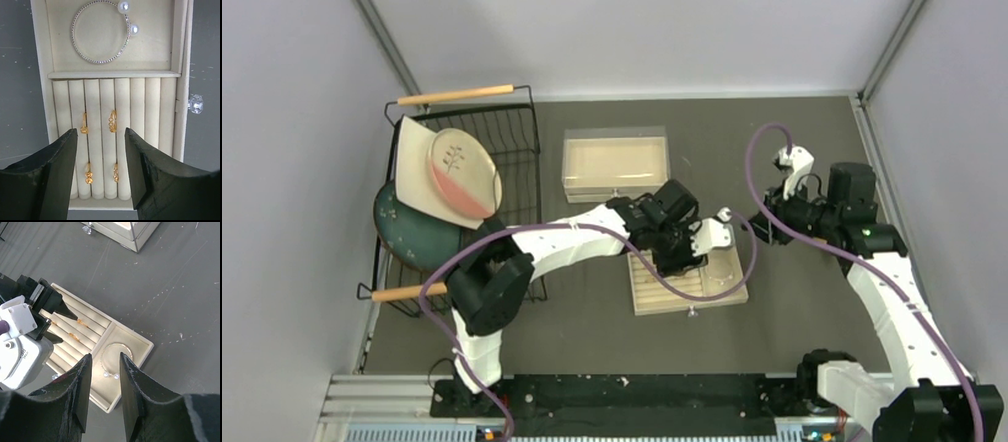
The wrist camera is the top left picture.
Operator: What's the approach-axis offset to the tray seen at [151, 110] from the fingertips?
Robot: 3.5 centimetres
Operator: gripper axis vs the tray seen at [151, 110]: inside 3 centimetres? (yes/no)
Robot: No
